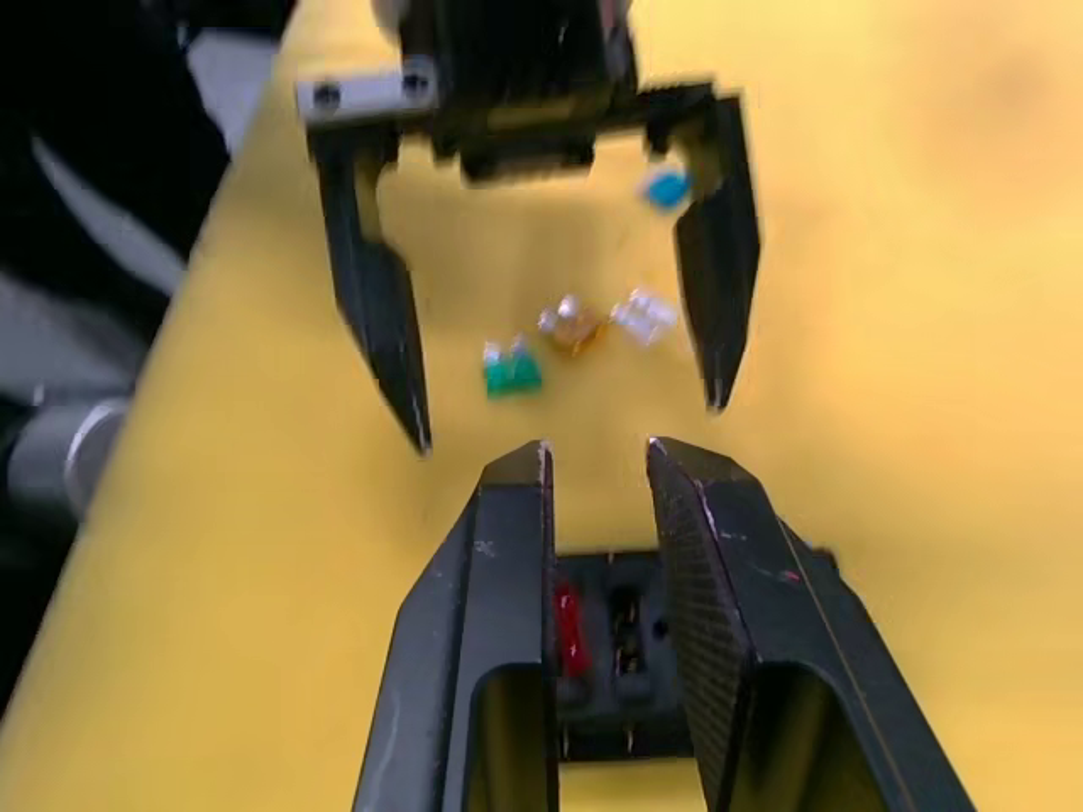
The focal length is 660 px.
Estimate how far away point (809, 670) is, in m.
0.059
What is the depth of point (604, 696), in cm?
14.4
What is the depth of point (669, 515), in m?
0.086
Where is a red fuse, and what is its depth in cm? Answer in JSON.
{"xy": [569, 630], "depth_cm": 15.1}
